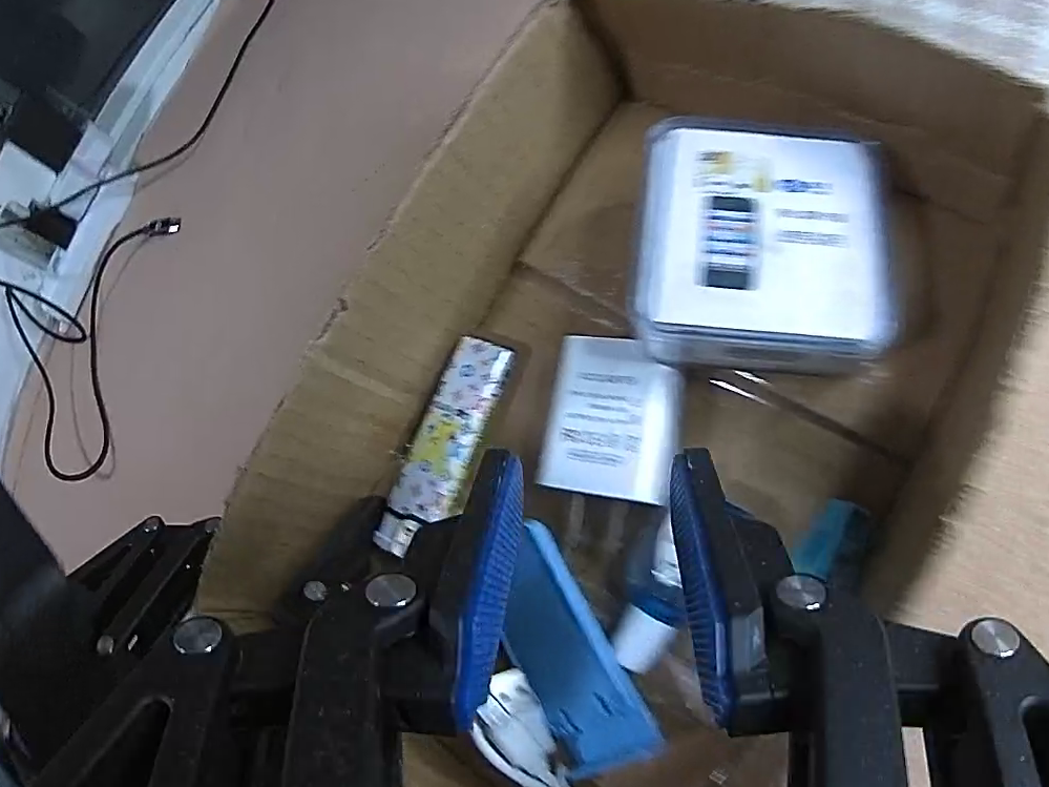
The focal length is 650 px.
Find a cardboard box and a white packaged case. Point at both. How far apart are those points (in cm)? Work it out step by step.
Cardboard box: at (506, 239), depth ≈ 23.3 cm
White packaged case: at (762, 233), depth ≈ 17.0 cm
Gap across the image ≈ 7.7 cm
Depth gap = 23.3 - 17.0 = 6.3 cm
Distance = √(gap across the image² + depth gap²) = √(7.7² + 6.3²) = 9.9 cm
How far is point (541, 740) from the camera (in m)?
0.16
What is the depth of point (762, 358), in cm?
16.8
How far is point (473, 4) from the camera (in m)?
0.32
